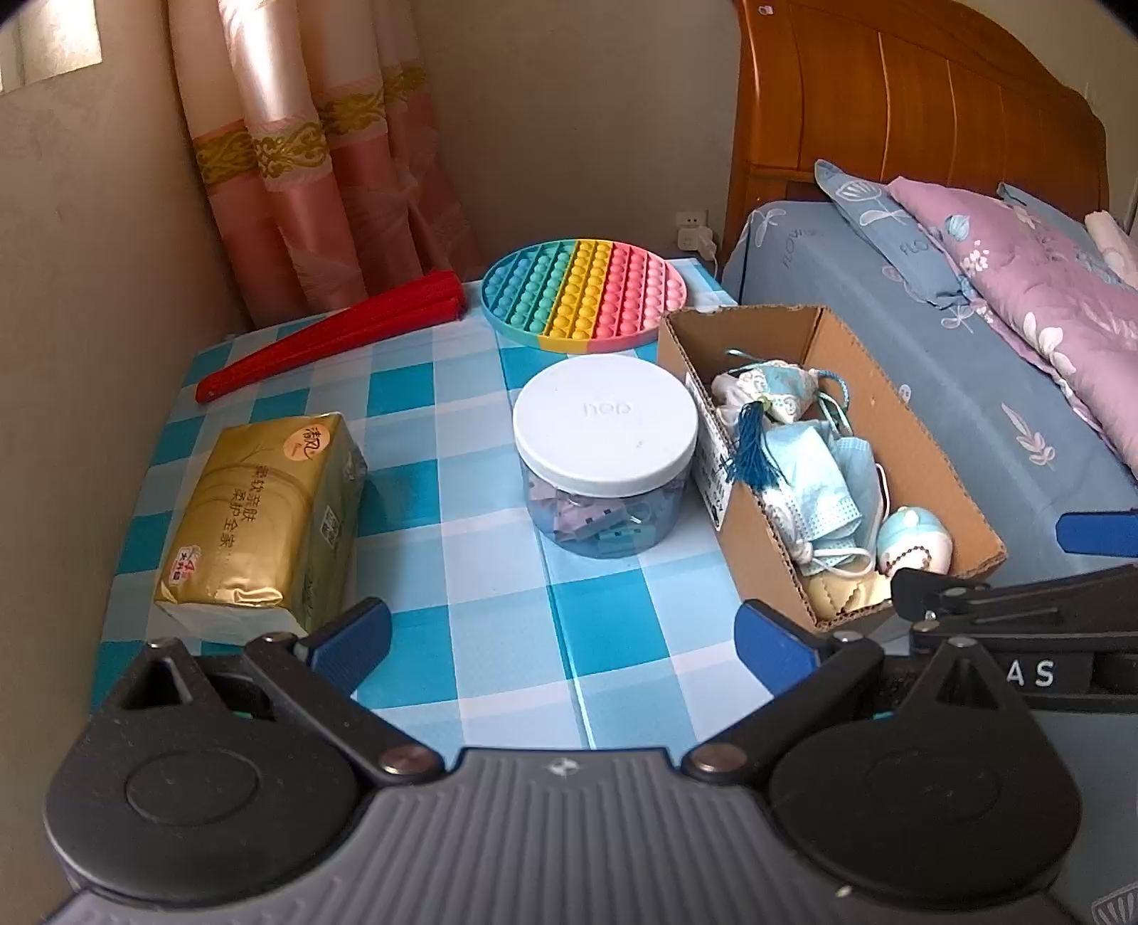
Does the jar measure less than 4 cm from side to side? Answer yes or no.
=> no
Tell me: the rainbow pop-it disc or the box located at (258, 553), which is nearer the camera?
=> the box
